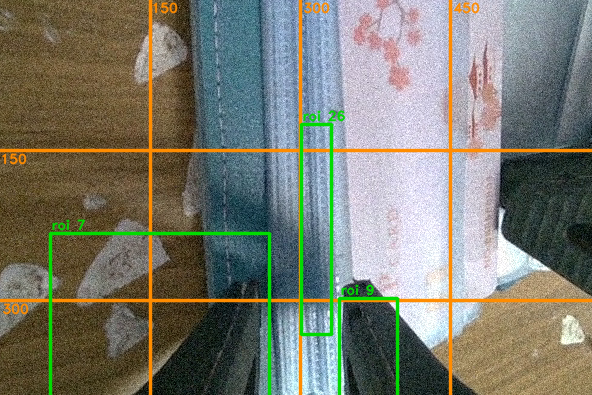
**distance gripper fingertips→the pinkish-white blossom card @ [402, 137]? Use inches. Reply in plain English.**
Distance is 1.6 inches.

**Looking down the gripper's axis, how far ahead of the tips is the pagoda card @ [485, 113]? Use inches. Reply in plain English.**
Approx. 1.6 inches.

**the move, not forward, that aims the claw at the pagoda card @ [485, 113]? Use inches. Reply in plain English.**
That's 1.8 inches to the right and 1.1 inches up.

